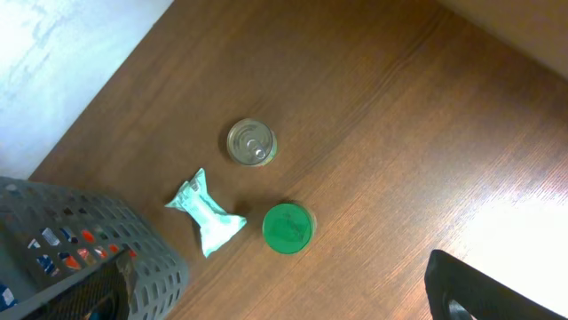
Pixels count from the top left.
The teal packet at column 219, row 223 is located 0.364m from the end effector's fingertips.
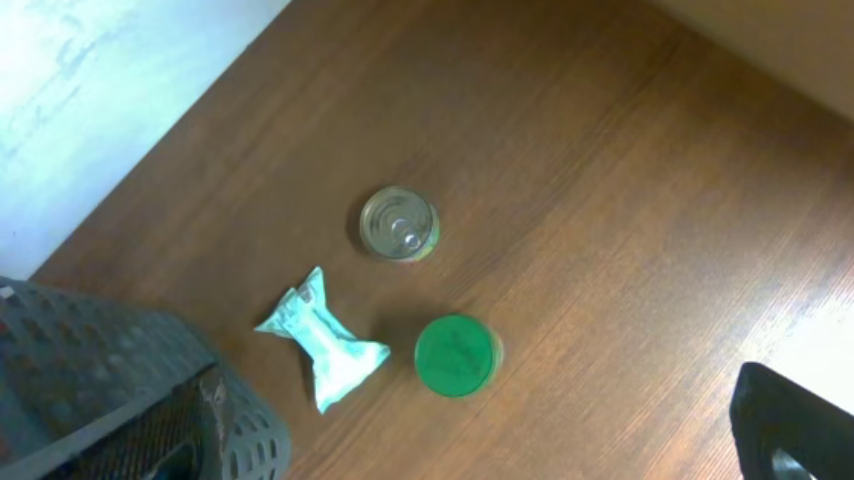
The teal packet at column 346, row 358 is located 0.403m from the end effector's fingertips.
